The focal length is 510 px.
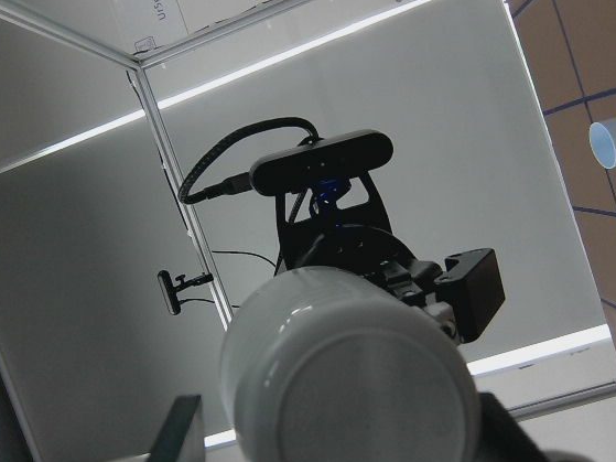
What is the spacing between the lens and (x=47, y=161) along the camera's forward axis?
247.4 cm

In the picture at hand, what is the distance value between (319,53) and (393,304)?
2.15 meters

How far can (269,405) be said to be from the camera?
0.408 feet

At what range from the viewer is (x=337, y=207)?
326mm

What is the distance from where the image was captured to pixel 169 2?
7.688 ft

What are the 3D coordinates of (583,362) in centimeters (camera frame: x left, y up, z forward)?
(-117.8, -56.1, 220.0)

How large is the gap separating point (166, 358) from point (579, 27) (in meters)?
2.21

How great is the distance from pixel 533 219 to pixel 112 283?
195.6 centimetres

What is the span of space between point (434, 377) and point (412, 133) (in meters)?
2.09

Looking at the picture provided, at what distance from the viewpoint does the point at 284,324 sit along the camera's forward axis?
13.6 cm

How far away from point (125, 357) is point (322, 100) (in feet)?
5.20

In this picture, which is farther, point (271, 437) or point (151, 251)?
point (151, 251)

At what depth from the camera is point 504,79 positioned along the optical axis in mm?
2049

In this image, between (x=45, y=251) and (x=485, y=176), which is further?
(x=45, y=251)

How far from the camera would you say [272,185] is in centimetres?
30.4

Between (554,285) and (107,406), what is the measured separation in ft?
7.25

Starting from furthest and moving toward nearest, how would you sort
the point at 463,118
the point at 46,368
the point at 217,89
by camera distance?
the point at 46,368, the point at 217,89, the point at 463,118

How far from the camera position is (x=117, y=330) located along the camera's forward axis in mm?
2530

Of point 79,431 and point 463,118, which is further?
point 79,431

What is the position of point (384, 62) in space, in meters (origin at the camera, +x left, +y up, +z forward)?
(-0.315, 0.699, 2.109)

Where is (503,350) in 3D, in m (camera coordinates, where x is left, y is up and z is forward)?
(-0.837, -0.511, 2.209)

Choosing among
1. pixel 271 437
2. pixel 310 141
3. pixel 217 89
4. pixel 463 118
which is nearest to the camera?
pixel 271 437

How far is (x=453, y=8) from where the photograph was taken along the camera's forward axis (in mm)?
2038
